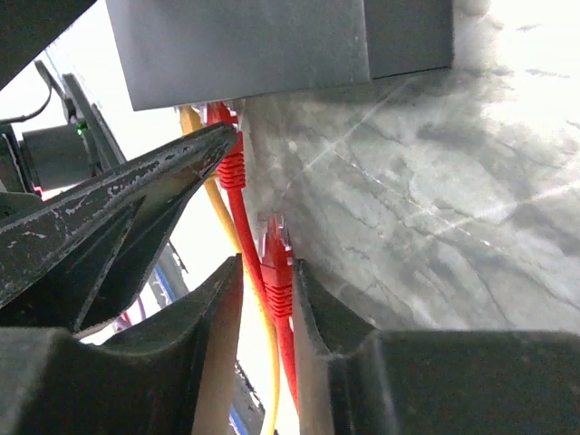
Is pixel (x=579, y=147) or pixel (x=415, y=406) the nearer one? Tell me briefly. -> pixel (x=415, y=406)
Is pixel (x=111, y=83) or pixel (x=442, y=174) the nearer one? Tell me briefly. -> pixel (x=442, y=174)
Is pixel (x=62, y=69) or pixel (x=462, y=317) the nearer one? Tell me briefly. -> pixel (x=462, y=317)
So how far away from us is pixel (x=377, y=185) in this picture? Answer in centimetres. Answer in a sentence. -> I'd say 11.0 cm.
